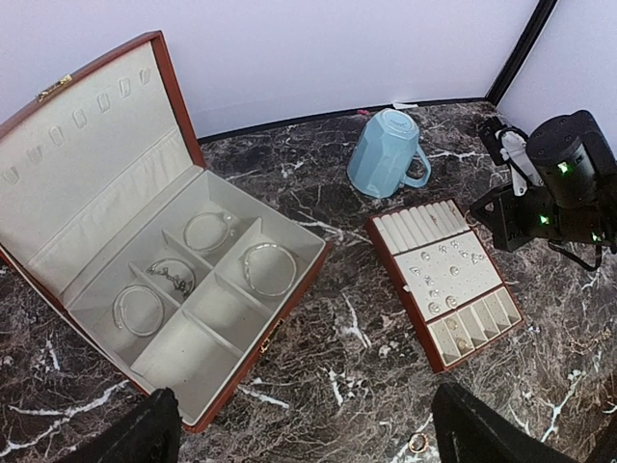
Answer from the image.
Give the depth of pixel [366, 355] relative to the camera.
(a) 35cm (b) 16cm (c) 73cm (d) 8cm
a
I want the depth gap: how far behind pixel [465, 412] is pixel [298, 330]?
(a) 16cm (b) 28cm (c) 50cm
b
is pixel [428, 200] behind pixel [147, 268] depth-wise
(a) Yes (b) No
a
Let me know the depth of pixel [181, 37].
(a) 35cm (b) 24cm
a
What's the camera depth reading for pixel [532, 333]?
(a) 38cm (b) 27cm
a
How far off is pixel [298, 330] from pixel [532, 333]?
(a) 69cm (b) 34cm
b
